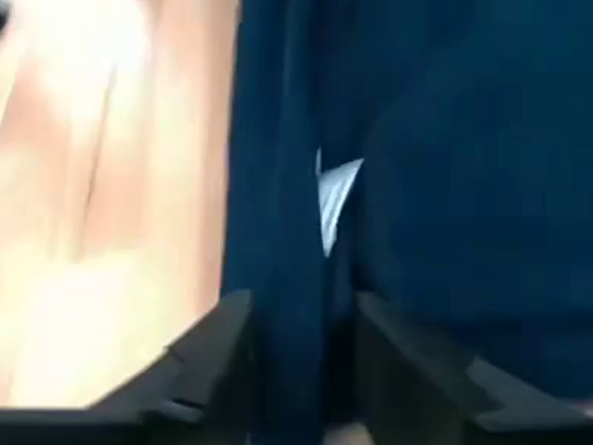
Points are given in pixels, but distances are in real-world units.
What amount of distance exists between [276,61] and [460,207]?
3.11 inches

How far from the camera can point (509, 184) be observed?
126 millimetres

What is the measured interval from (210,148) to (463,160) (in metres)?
0.088

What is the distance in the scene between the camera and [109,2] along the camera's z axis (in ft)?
0.868

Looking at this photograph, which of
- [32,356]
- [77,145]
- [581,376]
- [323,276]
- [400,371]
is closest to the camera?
[400,371]

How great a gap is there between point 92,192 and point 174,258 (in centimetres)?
5.8

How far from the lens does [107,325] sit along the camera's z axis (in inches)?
6.04

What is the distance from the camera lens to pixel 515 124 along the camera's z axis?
13.2 cm

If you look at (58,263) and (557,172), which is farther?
(58,263)

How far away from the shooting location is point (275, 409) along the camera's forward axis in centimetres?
11.2

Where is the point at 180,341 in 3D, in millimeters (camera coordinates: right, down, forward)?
(-18, 19, 76)

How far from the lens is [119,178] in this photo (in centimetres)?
18.7

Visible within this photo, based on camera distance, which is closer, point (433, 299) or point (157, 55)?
point (433, 299)

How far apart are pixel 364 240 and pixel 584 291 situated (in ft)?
0.165

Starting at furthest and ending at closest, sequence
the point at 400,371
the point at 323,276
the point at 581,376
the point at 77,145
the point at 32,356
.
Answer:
1. the point at 77,145
2. the point at 32,356
3. the point at 323,276
4. the point at 581,376
5. the point at 400,371

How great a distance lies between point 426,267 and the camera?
0.401ft

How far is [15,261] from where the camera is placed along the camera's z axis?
185 mm

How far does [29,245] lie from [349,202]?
132mm

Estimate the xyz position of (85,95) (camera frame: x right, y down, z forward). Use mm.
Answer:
(-101, -61, 226)

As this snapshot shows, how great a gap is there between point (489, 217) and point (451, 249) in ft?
0.040

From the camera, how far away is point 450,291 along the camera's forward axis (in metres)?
0.118

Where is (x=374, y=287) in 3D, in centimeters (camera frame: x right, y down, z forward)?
(2.0, 1.6, 12.6)

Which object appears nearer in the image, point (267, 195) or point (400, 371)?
point (400, 371)
